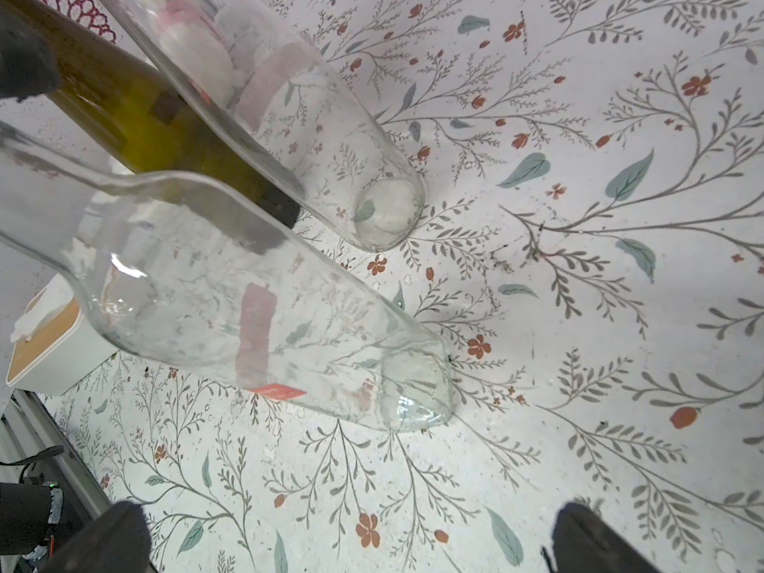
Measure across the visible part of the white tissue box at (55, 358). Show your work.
Physical size ~ 7.8 cm
Opposite edges: (35, 332), (75, 383)
Apparent size = sqrt((75 - 35)**2 + (383 - 332)**2) = 65 px
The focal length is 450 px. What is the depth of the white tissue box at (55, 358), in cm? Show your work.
Distance from the camera = focal length * physical size / apparent size = 450 * 7.8 / 65 = 54.0 cm
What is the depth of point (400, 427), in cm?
26.9
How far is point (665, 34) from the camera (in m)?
0.28
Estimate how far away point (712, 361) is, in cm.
20.5
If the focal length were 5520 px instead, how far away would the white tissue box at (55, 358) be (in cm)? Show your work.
Distance from the camera = focal length * physical size / apparent size = 5520 * 7.8 / 65 = 662.4 cm
